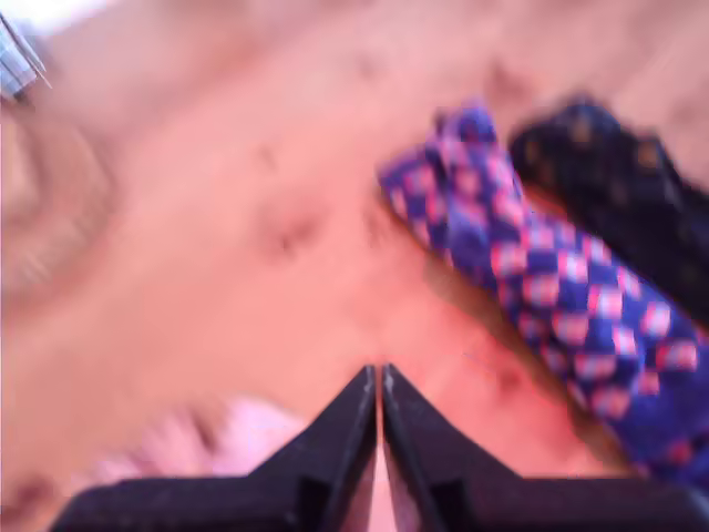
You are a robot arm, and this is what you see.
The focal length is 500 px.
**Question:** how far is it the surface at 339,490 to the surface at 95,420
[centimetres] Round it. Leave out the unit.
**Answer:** 30

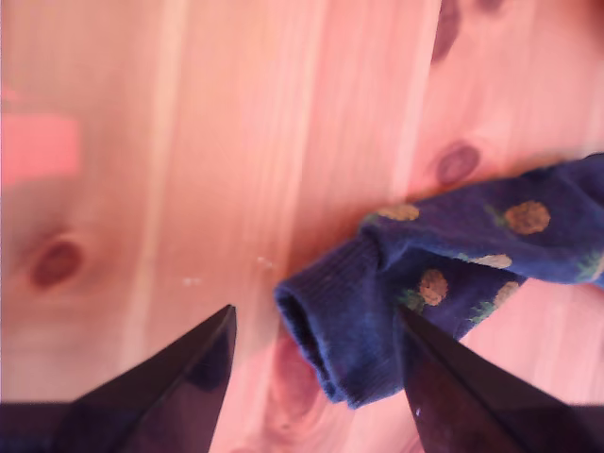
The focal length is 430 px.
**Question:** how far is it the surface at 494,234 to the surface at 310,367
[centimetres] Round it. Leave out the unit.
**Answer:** 9

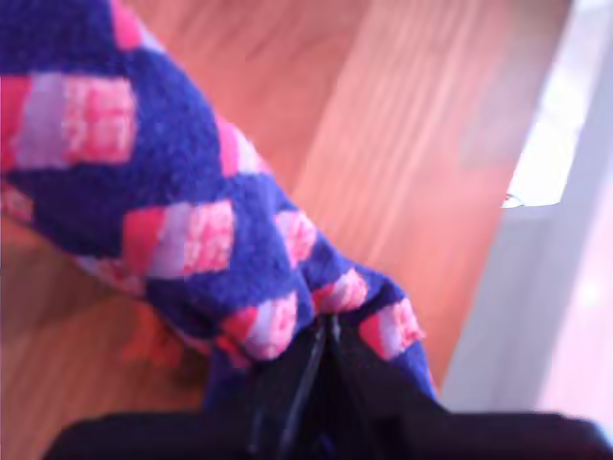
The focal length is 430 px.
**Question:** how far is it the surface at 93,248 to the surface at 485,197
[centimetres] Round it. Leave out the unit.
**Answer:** 14

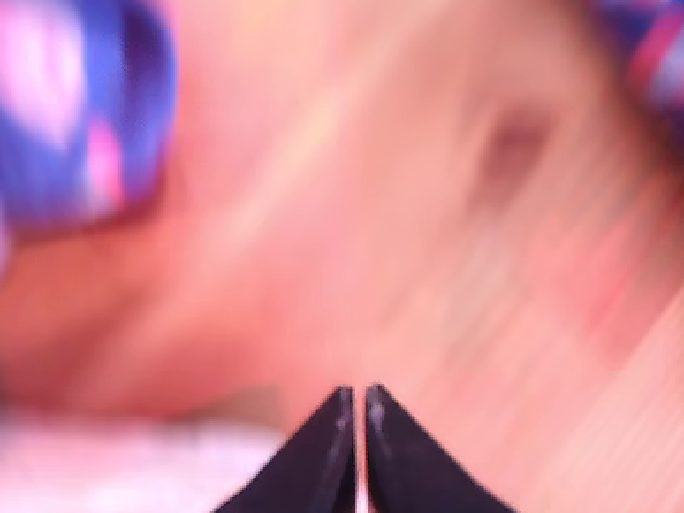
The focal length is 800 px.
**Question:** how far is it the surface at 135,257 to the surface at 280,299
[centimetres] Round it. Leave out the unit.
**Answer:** 3

